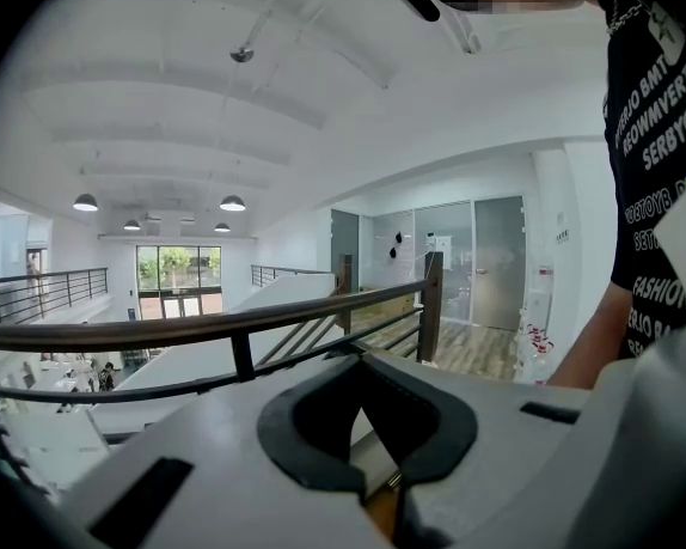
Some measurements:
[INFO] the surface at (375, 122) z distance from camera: 2.01m.
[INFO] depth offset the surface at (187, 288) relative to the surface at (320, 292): 2.86m.
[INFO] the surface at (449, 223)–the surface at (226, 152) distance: 5.23m.
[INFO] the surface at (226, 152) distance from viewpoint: 3.34m.
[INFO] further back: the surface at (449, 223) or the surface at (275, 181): The surface at (275, 181).
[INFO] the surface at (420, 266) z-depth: 3.90m.
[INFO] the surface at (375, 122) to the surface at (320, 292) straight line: 2.54m.
